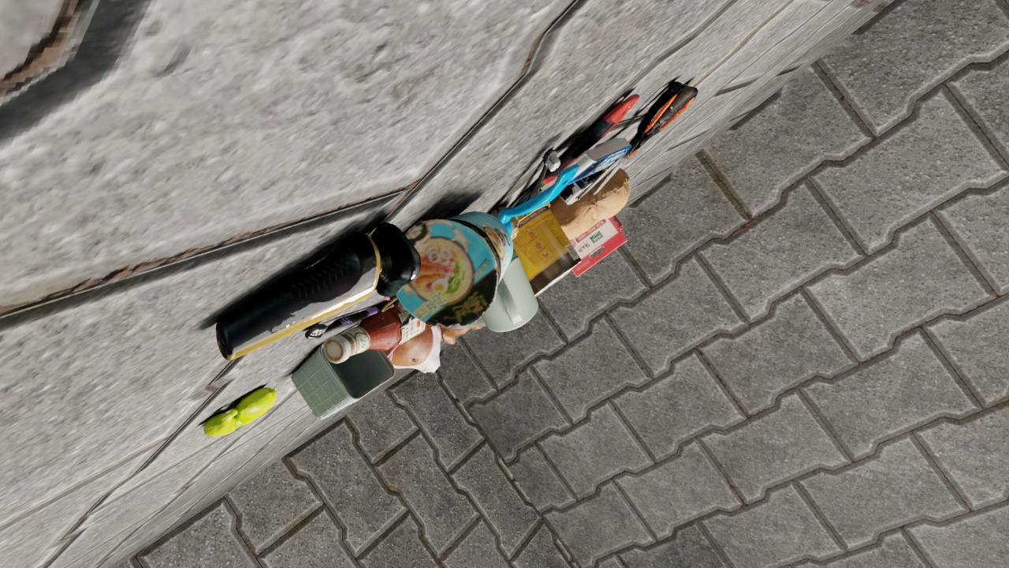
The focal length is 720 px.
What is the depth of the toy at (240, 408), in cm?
94.7
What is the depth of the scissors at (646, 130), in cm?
100.0
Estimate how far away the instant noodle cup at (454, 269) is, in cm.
74.3
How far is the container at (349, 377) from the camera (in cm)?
102.3
